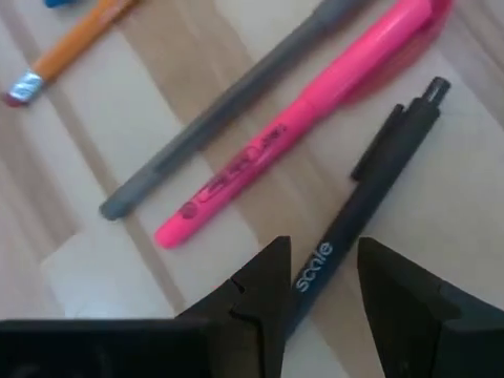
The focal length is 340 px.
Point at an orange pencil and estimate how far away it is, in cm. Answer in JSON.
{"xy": [66, 53], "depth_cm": 14.2}
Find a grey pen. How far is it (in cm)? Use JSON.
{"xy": [218, 110], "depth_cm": 13.0}
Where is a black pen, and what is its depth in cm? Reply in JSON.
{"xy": [360, 227], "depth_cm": 11.3}
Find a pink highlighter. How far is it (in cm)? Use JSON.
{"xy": [302, 132], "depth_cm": 12.1}
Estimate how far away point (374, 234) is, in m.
0.118
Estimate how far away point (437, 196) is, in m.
0.114
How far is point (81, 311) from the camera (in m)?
0.142
